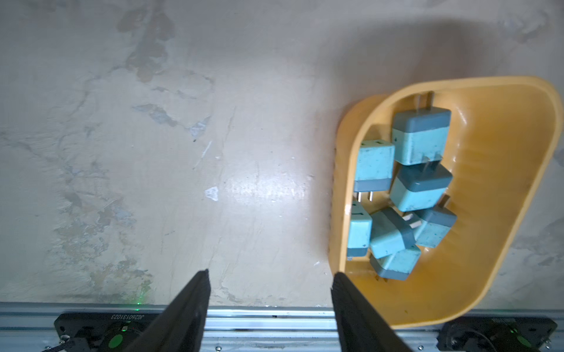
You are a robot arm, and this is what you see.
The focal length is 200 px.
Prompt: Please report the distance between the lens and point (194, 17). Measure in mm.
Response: 169 mm

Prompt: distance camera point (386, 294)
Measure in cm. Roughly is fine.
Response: 26 cm

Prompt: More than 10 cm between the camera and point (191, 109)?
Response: yes

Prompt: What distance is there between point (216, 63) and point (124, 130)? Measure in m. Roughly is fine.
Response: 0.11 m

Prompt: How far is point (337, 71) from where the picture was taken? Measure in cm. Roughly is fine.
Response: 19 cm

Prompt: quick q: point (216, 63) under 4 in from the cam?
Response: no

